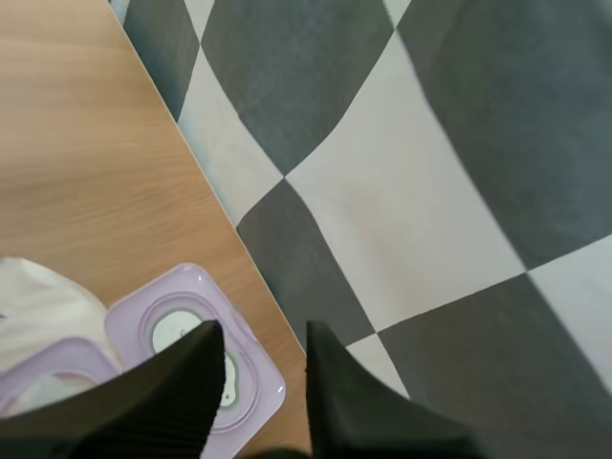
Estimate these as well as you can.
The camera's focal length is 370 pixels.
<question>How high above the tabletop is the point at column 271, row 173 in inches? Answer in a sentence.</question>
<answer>The point at column 271, row 173 is 3.1 in above the tabletop.</answer>
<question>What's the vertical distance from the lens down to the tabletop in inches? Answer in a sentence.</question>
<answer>The camera is 12.0 in above the tabletop.</answer>
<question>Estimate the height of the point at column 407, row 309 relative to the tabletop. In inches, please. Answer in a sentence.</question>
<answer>Relative to the tabletop, the height of the point at column 407, row 309 is 5.3 in.</answer>
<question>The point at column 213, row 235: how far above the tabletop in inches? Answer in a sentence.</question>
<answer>Measured up from the tabletop, the point at column 213, row 235 is at 0.0 in.</answer>
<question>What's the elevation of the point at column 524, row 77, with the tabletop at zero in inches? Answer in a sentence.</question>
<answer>The point at column 524, row 77 is 10.9 in above the tabletop.</answer>
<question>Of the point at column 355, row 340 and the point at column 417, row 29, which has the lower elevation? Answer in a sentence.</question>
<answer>The one that's lower is the point at column 355, row 340.</answer>
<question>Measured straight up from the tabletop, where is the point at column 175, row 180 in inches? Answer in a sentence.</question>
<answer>Relative to the tabletop, the height of the point at column 175, row 180 is 0.0 in.</answer>
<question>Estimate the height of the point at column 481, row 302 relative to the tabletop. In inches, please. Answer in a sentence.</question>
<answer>The point at column 481, row 302 is 7.8 in above the tabletop.</answer>
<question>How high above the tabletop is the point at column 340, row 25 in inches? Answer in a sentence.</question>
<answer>Measured up from the tabletop, the point at column 340, row 25 is at 8.2 in.</answer>
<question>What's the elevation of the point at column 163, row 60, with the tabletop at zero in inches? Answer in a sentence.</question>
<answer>Measured up from the tabletop, the point at column 163, row 60 is at 0.8 in.</answer>
